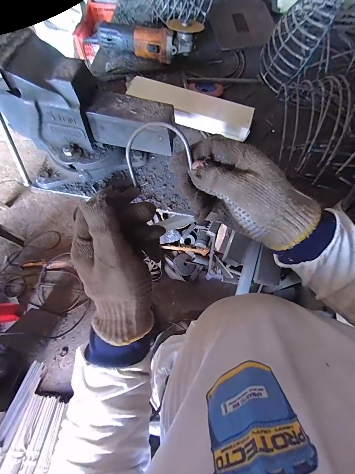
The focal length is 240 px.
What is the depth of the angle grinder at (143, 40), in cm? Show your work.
Edges: (97, 30), (202, 30)
Real span ~ 28.3 cm
Apparent span = 202 - 97 = 105 px
Depth = focal length * real span / apparent span = 240 * 28.3 / 105 = 64.7 cm
